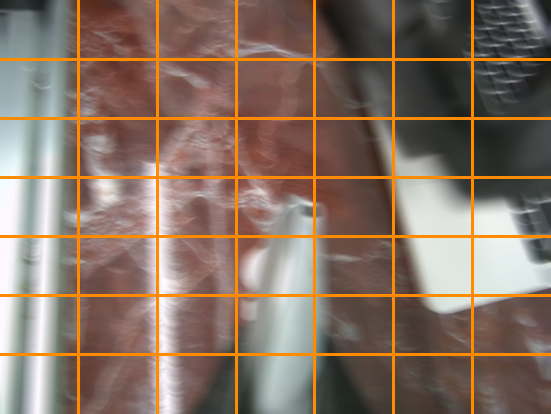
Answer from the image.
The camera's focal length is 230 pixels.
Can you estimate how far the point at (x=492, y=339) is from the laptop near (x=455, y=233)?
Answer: 73 millimeters
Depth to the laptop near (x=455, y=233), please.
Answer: 168 millimeters
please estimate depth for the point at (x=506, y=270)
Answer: 165 millimeters
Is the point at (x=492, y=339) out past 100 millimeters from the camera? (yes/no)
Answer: Yes
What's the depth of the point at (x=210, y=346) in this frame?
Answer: 147 millimeters
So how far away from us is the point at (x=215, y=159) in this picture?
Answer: 174 millimeters
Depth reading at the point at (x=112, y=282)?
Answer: 150 millimeters
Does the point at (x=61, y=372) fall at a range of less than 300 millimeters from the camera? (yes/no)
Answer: Yes
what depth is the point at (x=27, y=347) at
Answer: 139 millimeters
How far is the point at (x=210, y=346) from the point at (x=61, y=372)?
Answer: 84 millimeters
